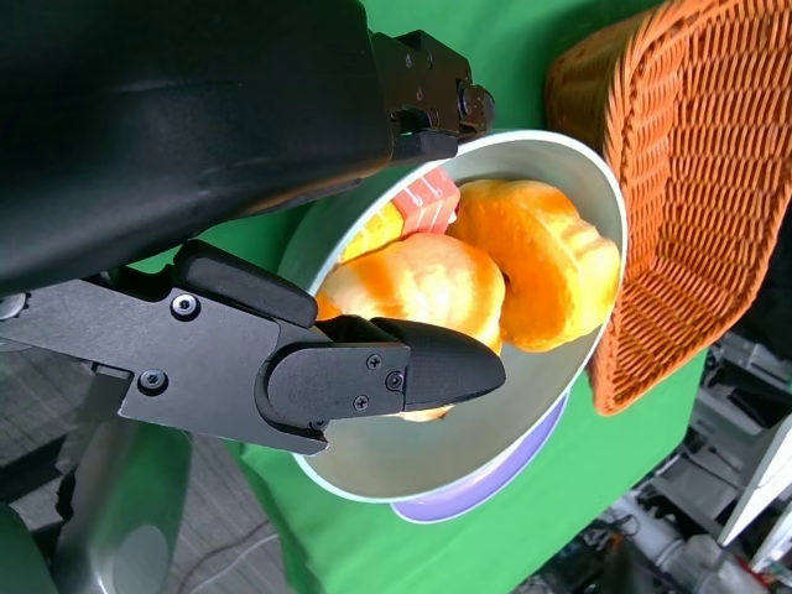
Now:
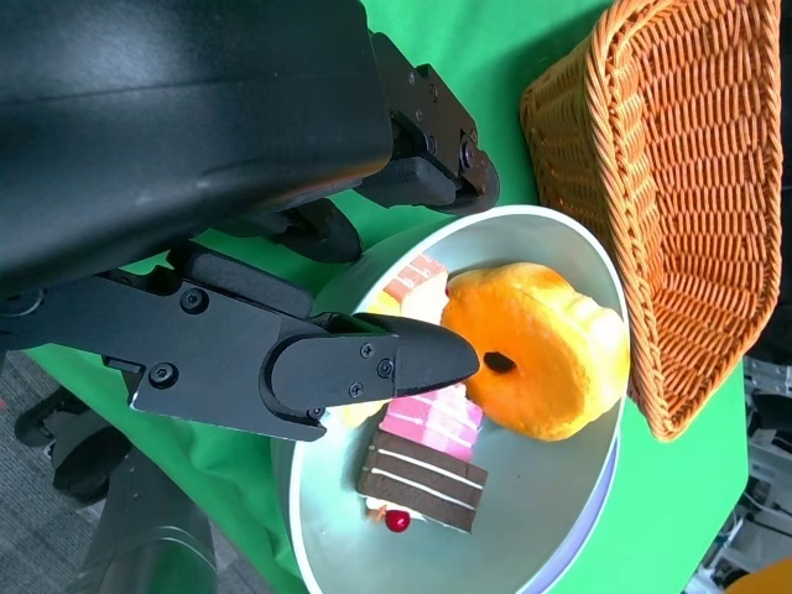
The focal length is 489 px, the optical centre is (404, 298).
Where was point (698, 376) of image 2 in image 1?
[653, 362]
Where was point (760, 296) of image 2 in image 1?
[736, 298]
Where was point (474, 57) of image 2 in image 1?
[510, 18]
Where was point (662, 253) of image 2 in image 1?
[658, 236]
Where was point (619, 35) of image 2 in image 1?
[656, 43]
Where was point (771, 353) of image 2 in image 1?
[746, 329]
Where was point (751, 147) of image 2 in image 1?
[773, 157]
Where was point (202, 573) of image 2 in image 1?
[179, 443]
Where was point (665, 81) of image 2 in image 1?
[709, 66]
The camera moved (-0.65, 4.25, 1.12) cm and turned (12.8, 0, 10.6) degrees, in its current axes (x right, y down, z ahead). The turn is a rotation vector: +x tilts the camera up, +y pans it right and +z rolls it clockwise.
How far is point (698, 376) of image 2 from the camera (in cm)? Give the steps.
Same point in image 1: (653, 362)
Lens distortion: small
Without the rotation = (653, 362) rotated by (-12.8, 0, -10.6) degrees = (682, 427)
Shift in y = 427 - 376 = 51 px
Pixels from centre = 427 - 298 = 129 px
Depth = (focal length * move down - pixels from centre * move ahead) / shift = (489 * 4.25 - 129 * 1.12) / 51 = (2078.25 - 144.48) / 51 = 1933.77 / 51 = 37.9 cm
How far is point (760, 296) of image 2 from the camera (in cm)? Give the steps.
Same point in image 1: (736, 298)
Lens distortion: small
Without the rotation = (736, 298) rotated by (-12.8, 0, -10.6) degrees = (744, 346)
Shift in y = 346 - 296 = 50 px
Pixels from centre = 346 - 298 = 48 px
Depth = (focal length * move down - pixels from centre * move ahead) / shift = (489 * 4.25 - 48 * 1.12) / 50 = (2078.25 - 53.76) / 50 = 2024.49 / 50 = 40.5 cm
